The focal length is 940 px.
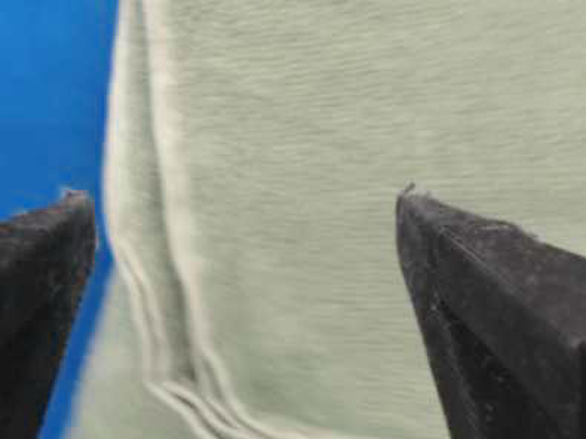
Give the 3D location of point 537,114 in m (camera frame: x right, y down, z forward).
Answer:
(0.066, -0.028, 0.261)

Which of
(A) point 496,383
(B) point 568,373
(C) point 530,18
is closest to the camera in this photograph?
(B) point 568,373

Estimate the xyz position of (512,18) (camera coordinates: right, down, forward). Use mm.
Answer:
(61, -56, 265)

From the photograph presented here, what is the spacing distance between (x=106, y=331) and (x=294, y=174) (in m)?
0.086

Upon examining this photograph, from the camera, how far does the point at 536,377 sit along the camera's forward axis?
0.102m

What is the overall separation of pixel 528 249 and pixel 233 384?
0.180m

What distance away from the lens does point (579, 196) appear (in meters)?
0.255

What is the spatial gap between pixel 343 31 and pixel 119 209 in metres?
0.093

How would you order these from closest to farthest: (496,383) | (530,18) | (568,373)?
1. (568,373)
2. (496,383)
3. (530,18)

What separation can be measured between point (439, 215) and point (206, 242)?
0.159 metres

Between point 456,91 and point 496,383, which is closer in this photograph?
point 496,383

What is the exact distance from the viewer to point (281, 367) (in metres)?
0.287

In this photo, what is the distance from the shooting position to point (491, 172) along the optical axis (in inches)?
10.44

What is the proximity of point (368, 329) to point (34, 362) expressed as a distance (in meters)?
0.152

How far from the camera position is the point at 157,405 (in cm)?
30.6

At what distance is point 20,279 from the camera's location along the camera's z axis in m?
0.126

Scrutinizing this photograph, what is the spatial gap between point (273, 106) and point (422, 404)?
0.323ft

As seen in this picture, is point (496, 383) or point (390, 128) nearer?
point (496, 383)

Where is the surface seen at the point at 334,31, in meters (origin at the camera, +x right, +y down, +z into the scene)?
(0.013, -0.057, 0.284)

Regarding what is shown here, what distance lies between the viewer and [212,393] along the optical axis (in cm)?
29.7

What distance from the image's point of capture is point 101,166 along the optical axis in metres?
0.318

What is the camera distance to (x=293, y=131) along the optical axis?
0.288 metres
